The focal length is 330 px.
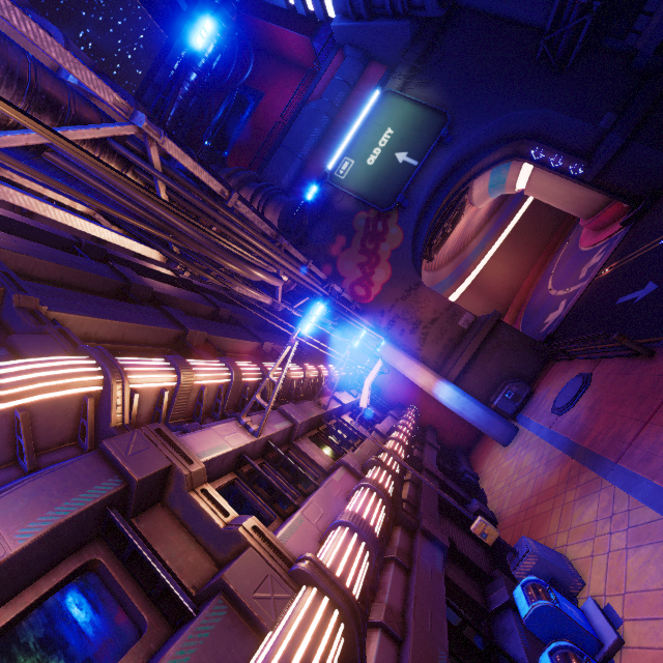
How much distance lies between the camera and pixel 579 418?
11469 millimetres

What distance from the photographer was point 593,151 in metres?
21.5

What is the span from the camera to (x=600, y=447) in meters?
9.35

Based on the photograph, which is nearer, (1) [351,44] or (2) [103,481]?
(2) [103,481]

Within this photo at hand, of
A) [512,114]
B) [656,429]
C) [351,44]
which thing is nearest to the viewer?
[656,429]

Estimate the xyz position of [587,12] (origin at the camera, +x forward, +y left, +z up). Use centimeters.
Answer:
(1842, -1425, 1770)

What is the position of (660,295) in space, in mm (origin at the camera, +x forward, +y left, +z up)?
(12289, -12193, 1325)

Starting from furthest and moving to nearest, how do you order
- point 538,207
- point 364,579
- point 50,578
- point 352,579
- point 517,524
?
point 538,207 → point 517,524 → point 364,579 → point 352,579 → point 50,578

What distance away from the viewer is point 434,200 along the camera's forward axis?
2480cm

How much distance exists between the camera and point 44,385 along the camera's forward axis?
173 inches

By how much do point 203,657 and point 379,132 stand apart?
1053 inches

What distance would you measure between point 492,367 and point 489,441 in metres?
4.32

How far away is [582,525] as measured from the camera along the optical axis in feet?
26.2

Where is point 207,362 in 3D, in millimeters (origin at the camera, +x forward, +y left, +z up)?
(7996, 2986, -737)

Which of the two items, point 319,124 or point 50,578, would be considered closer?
point 50,578

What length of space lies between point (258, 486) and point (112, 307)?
20.5 ft

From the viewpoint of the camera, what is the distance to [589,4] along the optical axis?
17188mm

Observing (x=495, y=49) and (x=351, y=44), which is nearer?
(x=495, y=49)

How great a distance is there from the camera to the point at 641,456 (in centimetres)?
770

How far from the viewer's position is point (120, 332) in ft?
28.0

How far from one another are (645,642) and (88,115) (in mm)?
11738

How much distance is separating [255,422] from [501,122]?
82.5 feet

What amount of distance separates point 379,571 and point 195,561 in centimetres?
400
